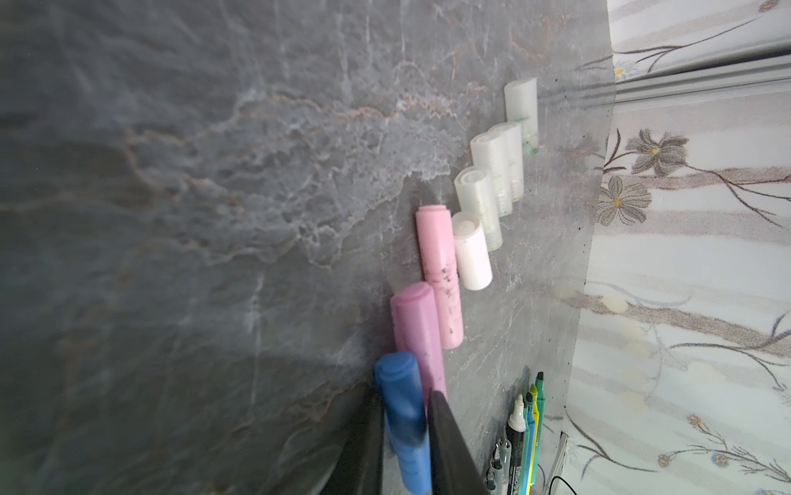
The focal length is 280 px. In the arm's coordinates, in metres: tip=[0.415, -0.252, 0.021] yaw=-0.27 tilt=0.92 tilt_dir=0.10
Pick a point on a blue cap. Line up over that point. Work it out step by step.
Blue cap: pixel (398, 377)
Spot straight below the gripper: (402, 404)
Error right in the image ≈ -0.005 m
Error up in the image ≈ 0.014 m
Image right, in the arm's axes = (cos(yaw), sin(yaw)) = (cos(-0.27), sin(-0.27)) = (0.964, -0.267)
Image up, in the arm's axes = (-sin(yaw), cos(yaw)) = (0.267, 0.964)
Move = error right * image right + error up * image up = -0.005 * (0.964, -0.267) + 0.014 * (0.267, 0.964) = (-0.001, 0.015) m
Target = tip + move = (0.415, -0.252) + (-0.001, 0.015) = (0.414, -0.237) m
Length of the move = sqrt((-0.001)^2 + 0.015^2) = 0.015 m
Lined up before moving (within 0.02 m)? 0.015 < 0.02, so yes
